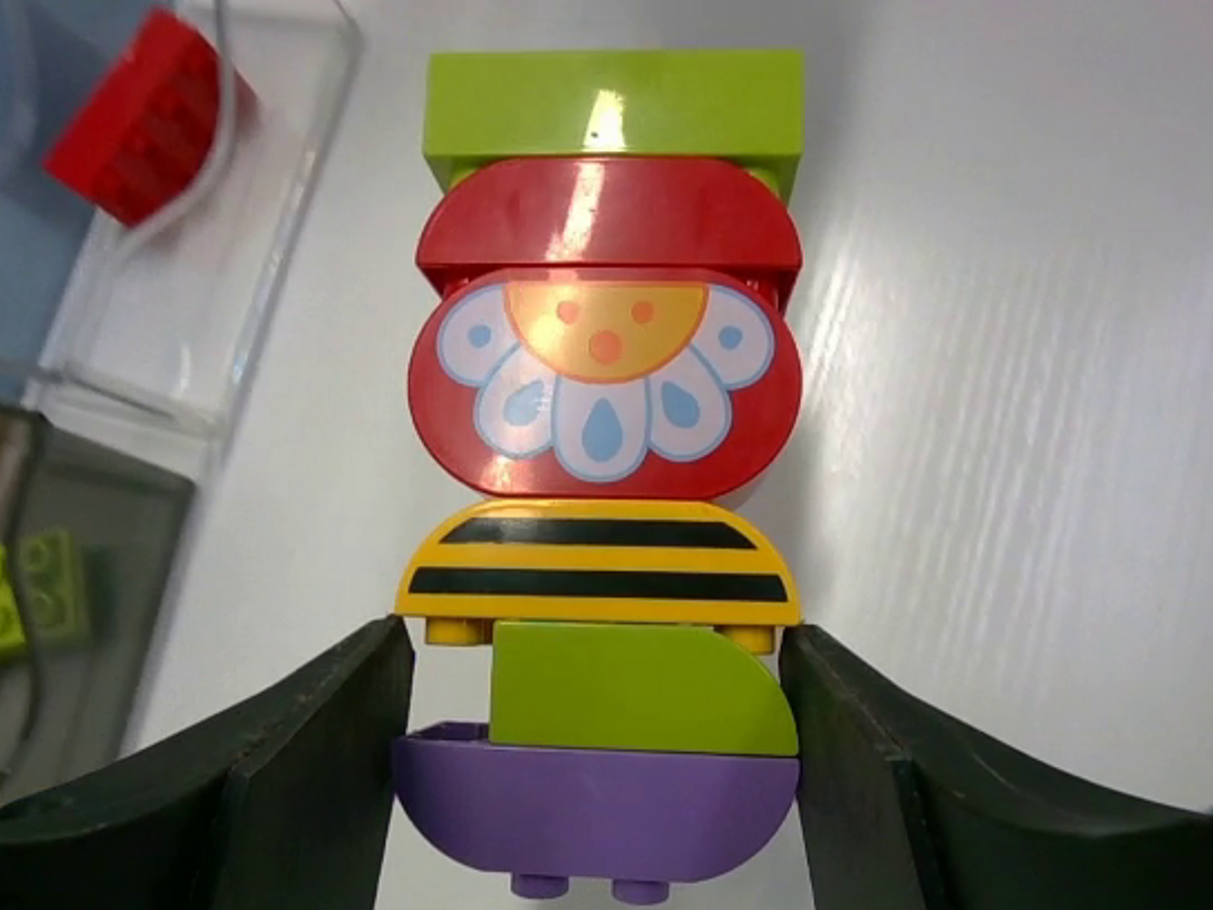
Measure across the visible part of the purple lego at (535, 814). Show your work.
Actual span: about 5.5 cm
Edges: (400, 799), (768, 840)
Apparent span = sqrt((768 - 400)^2 + (840 - 799)^2) = 370 px
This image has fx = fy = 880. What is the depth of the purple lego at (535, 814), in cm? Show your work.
Distance from the camera = focal length * actual span / apparent span = 880 * 5.5 / 370 = 13.1 cm
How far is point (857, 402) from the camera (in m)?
0.24
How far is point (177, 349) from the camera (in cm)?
29.2
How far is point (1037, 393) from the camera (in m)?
0.23
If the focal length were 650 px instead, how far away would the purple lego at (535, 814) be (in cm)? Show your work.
Distance from the camera = focal length * actual span / apparent span = 650 * 5.5 / 370 = 9.7 cm
